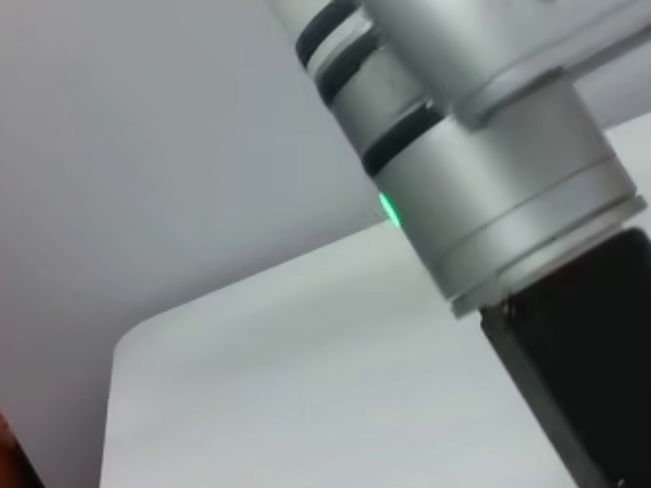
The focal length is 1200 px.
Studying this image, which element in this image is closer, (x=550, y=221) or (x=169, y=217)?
(x=550, y=221)

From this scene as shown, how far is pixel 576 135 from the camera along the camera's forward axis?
0.282 m

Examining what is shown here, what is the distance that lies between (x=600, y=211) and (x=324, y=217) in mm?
497

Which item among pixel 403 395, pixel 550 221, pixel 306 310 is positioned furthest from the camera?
pixel 306 310

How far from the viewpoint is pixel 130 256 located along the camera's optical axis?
29.98 inches

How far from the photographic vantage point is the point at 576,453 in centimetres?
28.3

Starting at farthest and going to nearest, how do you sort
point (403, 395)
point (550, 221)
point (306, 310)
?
1. point (306, 310)
2. point (403, 395)
3. point (550, 221)

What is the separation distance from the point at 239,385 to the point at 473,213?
0.380 metres

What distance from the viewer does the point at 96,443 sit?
798 mm

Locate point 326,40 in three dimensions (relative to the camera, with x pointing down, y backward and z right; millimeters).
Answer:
(-50, -296, 0)

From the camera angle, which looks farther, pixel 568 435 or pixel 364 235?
pixel 364 235

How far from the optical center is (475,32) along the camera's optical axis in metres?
0.262

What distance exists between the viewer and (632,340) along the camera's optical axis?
0.913ft

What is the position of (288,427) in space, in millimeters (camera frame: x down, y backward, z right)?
(89, -584, -18)

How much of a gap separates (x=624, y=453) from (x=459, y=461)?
0.236 meters

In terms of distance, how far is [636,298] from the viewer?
27.9 centimetres

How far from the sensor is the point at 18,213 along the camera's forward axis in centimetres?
74.2

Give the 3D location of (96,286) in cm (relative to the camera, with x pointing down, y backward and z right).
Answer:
(2.7, -76.5, -14.4)

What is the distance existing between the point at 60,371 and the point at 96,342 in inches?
1.20

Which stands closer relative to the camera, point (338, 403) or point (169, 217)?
point (338, 403)

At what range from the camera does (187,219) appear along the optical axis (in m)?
0.758

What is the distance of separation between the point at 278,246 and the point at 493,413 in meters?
0.276
